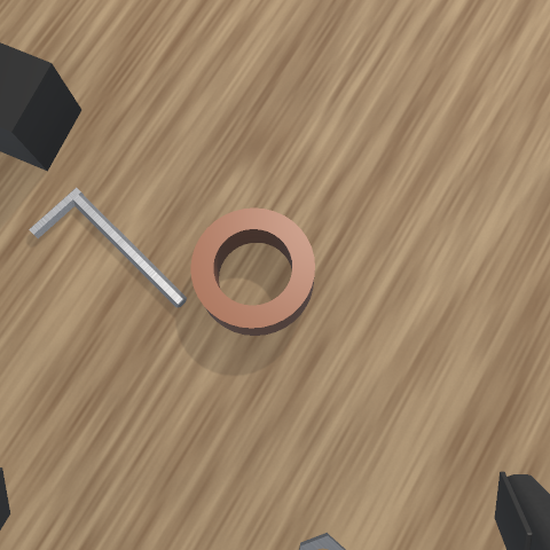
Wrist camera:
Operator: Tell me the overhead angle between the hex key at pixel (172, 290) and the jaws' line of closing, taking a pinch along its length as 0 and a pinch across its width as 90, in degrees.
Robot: 44 deg.
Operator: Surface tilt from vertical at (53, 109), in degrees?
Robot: 0 deg.
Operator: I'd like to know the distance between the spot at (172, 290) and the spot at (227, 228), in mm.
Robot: 36 mm.
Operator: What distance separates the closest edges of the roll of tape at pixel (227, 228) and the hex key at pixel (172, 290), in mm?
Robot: 5 mm.
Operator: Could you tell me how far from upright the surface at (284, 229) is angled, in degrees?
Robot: 90 deg.
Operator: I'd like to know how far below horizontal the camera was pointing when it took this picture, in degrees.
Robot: 76 deg.
